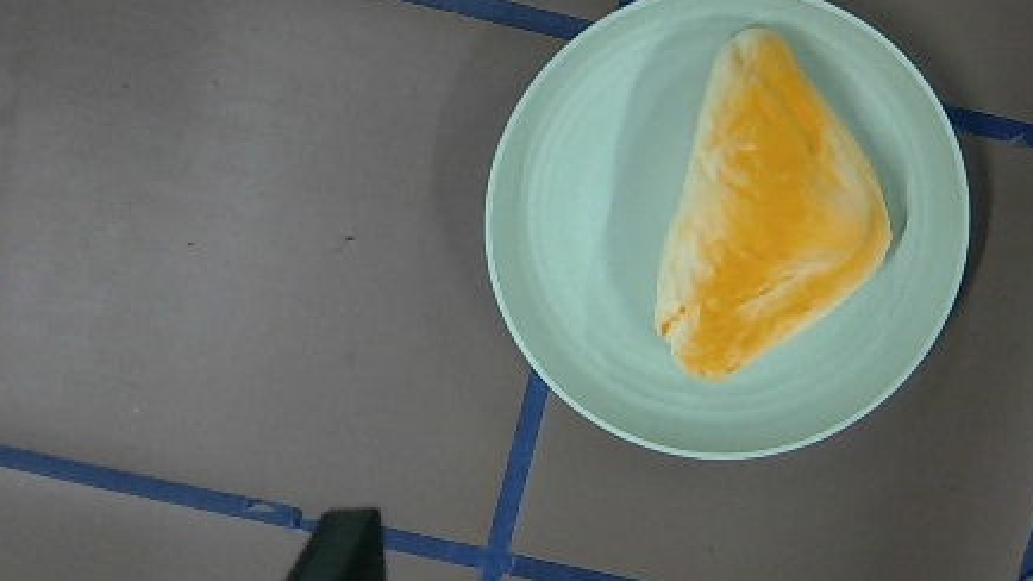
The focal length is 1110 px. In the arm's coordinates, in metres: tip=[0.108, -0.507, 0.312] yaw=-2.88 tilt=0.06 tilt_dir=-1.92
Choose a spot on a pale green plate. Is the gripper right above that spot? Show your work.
Pale green plate: at (591, 160)
Spot straight below the gripper: (638, 216)
Error right in the picture ≈ -0.019 m
Error up in the picture ≈ 0.025 m
Picture right, in the arm's axes = (cos(yaw), sin(yaw)) = (cos(-2.88), sin(-2.88)) = (-0.966, -0.259)
Picture up, in the arm's axes = (-sin(yaw), cos(yaw)) = (0.259, -0.966)
Move = error right · picture right + error up · picture up = -0.019 · (-0.966, -0.259) + 0.025 · (0.259, -0.966) = (0.025, -0.019) m
Target = tip + move = (0.108, -0.507) + (0.025, -0.019) = (0.133, -0.526) m
Distance to move = √(0.025² + (-0.019)²) = 0.031 m
Lined up (within 0.02 m)? 0.031 ≥ 0.02, so no
